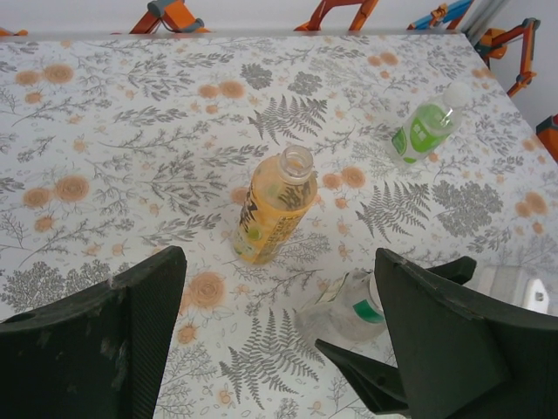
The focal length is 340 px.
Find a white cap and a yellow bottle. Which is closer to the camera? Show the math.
White cap: at (458, 92), depth ≈ 46.9 cm
Yellow bottle: at (283, 187), depth ≈ 29.4 cm
Comparison: 29.4 < 46.9
Closer to the camera: yellow bottle
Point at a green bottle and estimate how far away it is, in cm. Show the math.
Pixel: (437, 118)
Opposite edges: (397, 153), (469, 89)
Span in the image = √((469 - 397)² + (153 - 89)²) = 96 px
Actual span ≈ 13.7 cm
Depth = focal length · actual span / span in the image = 340 · 13.7 / 96 = 48.5 cm
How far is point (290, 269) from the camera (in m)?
0.46
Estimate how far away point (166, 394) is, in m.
0.37
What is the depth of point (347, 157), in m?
0.57
